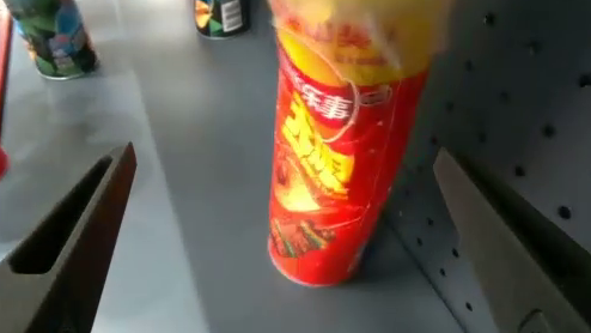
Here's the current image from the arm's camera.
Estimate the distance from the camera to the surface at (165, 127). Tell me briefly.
About 0.375 metres from the camera.
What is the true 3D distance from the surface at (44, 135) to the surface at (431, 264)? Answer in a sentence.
My estimate is 0.357 metres.
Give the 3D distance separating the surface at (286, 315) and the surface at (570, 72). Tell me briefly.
0.207 metres or so.
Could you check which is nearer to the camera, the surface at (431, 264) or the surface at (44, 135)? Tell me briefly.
The surface at (431, 264), by the look of it.
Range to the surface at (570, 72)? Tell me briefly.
Depth: 0.159 metres.
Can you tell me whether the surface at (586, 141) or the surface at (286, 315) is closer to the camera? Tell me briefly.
Looks like the surface at (586, 141).
